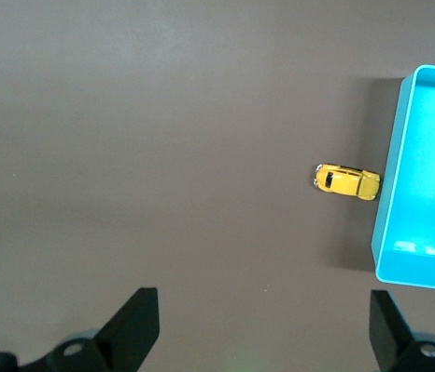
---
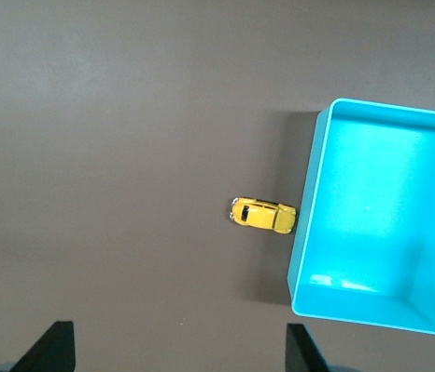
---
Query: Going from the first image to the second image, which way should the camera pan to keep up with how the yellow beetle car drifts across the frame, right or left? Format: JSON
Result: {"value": "left"}
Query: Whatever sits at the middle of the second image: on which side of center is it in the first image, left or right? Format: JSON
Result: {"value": "right"}
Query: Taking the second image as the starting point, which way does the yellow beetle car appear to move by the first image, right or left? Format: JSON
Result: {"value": "right"}
